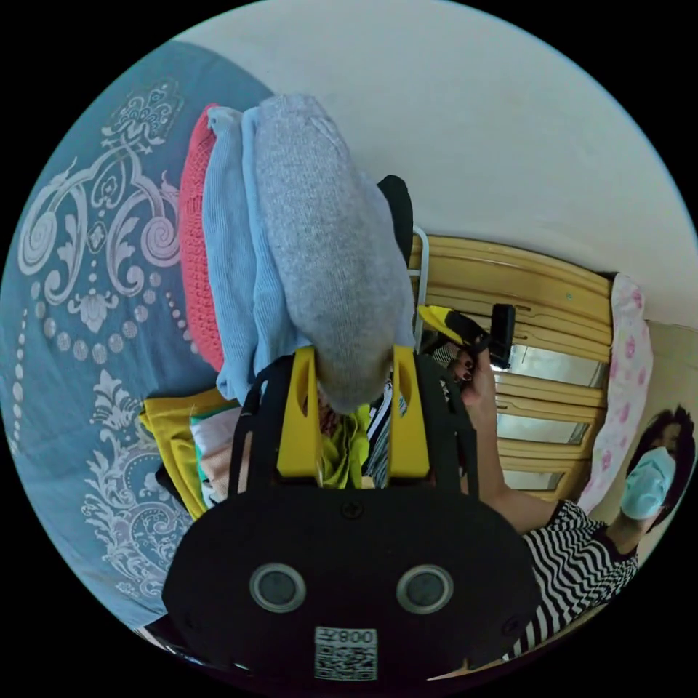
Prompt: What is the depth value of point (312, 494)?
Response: About 2.0 inches

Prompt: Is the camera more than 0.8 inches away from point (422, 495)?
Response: Yes

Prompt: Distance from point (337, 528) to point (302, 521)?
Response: About 0.4 inches

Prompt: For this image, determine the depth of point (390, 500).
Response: About 1.9 inches

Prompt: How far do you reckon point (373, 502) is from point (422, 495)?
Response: About 0.6 inches

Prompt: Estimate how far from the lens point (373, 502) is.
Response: About 1.9 inches

